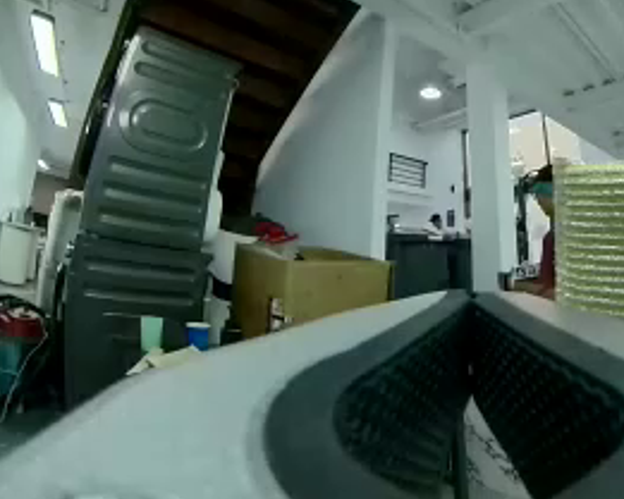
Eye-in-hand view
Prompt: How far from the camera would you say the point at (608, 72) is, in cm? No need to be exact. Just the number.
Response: 226

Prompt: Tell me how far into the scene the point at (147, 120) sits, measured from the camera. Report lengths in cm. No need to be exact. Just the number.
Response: 143

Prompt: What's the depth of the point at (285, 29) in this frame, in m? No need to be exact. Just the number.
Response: 2.10

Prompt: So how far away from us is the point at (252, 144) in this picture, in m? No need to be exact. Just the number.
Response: 2.98

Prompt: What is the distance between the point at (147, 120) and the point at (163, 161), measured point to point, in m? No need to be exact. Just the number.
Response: 0.17

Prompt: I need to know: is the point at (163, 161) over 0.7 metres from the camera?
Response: yes

